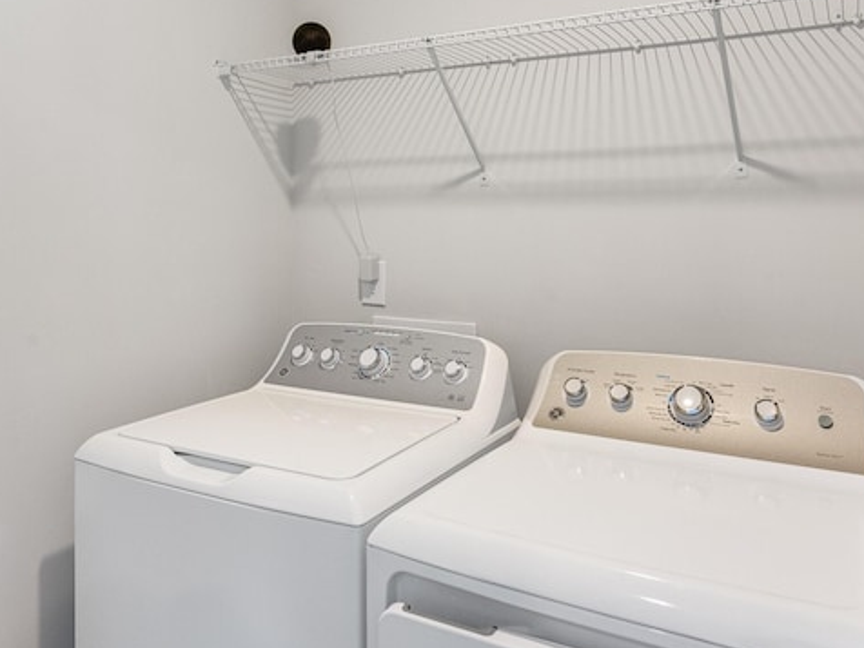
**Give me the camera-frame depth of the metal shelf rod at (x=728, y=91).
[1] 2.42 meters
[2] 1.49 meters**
2

